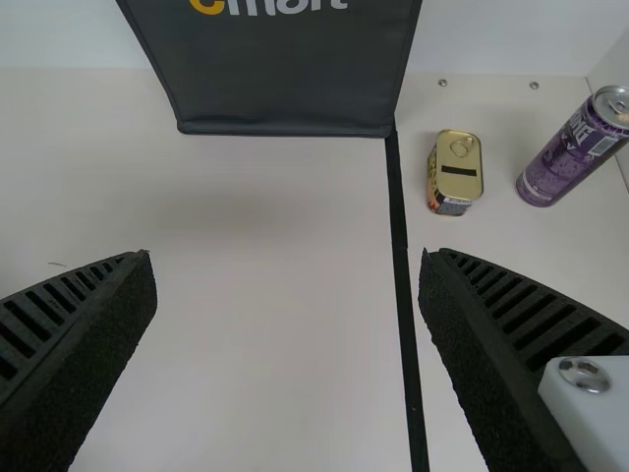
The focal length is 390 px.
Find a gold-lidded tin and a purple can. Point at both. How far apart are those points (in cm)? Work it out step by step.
Gold-lidded tin: pixel (455, 161), depth ≈ 46.8 cm
Purple can: pixel (595, 133), depth ≈ 37.4 cm
Gap in the image plane ≈ 10.4 cm
Depth gap = 46.8 - 37.4 = 9.4 cm
Total distance = sqrt(gap in the image plane^2 + depth gap^2) = sqrt(10.4^2 + 9.4^2) = 14.0 cm
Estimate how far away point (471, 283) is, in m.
0.096
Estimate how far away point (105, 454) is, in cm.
37.3
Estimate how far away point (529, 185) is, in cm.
48.0
